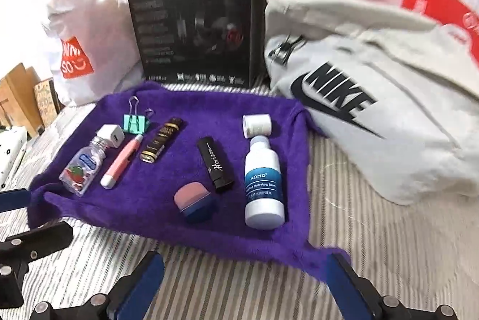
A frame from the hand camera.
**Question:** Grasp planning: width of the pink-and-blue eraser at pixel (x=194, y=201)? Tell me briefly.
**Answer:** Edge to edge, the pink-and-blue eraser at pixel (x=194, y=201) spans 4.2 cm.

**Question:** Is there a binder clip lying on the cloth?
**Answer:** Yes, there is a binder clip on the cloth.

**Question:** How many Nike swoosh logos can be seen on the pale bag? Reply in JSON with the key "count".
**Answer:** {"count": 1}

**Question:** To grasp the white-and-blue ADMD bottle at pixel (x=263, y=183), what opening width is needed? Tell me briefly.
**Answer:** The breadth of the white-and-blue ADMD bottle at pixel (x=263, y=183) is about 3.4 cm.

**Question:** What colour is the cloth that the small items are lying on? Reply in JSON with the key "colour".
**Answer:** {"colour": "purple"}

